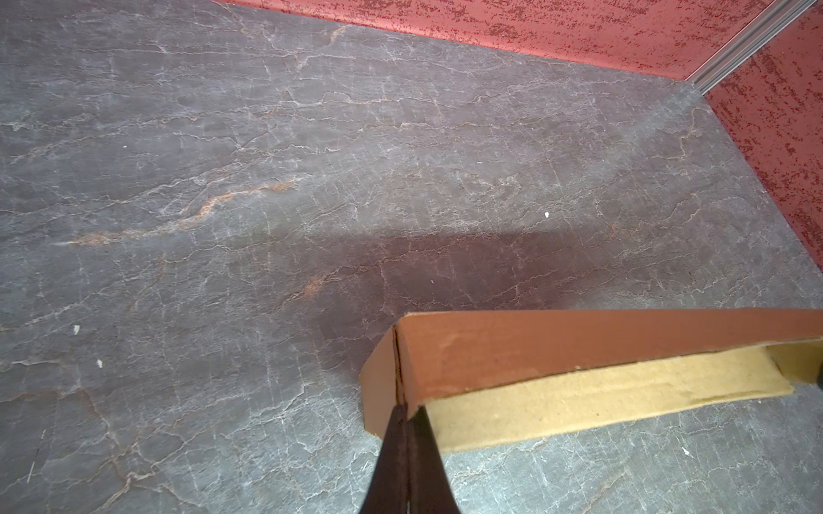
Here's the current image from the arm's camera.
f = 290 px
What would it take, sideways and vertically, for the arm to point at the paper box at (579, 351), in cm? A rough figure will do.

Move 7 centimeters to the right and 1 centimeter up to align with the paper box at (579, 351).

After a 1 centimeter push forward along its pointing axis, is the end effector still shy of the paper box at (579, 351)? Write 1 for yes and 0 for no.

1

